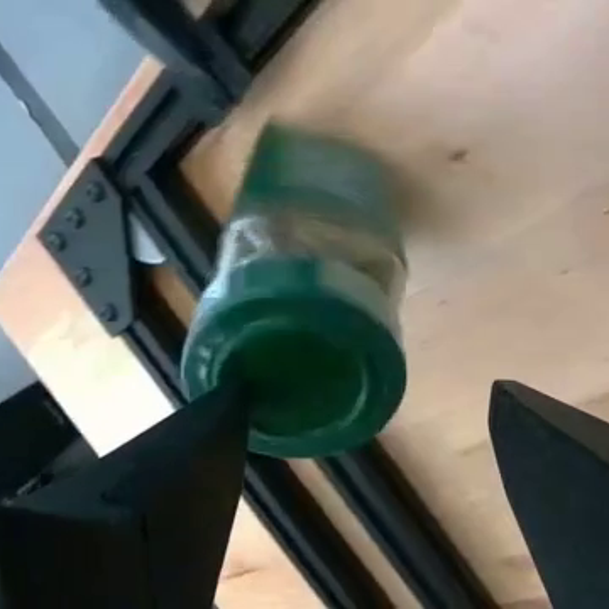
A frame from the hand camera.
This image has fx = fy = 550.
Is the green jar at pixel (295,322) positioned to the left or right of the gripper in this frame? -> left
